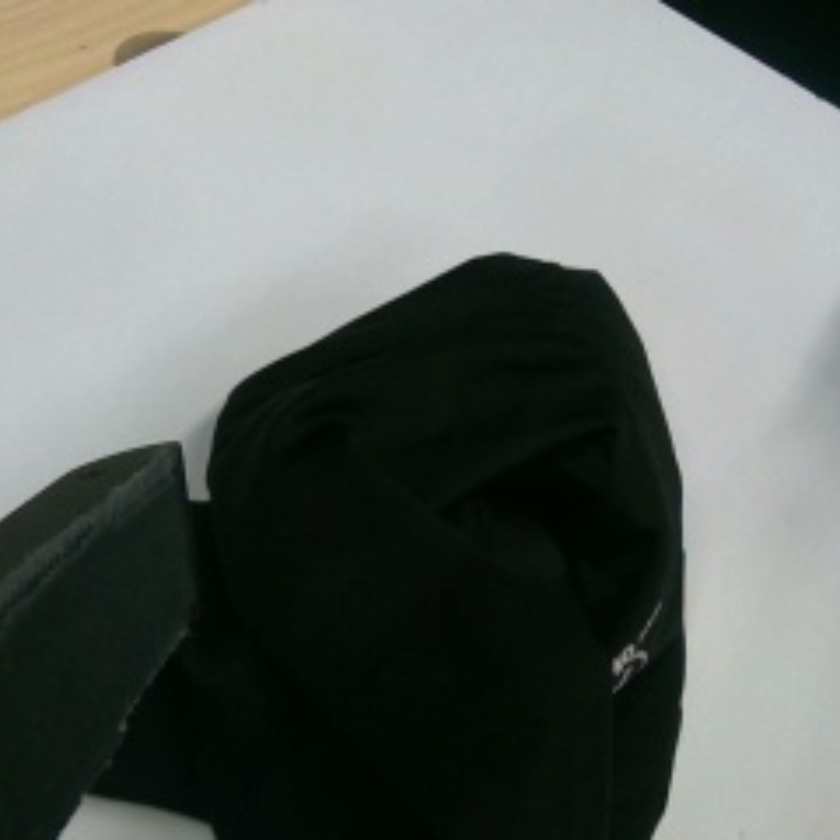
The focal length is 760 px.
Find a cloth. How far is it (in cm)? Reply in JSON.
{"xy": [421, 680], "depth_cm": 17.2}
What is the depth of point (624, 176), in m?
0.38
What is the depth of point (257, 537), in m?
0.19
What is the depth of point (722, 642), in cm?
26.2
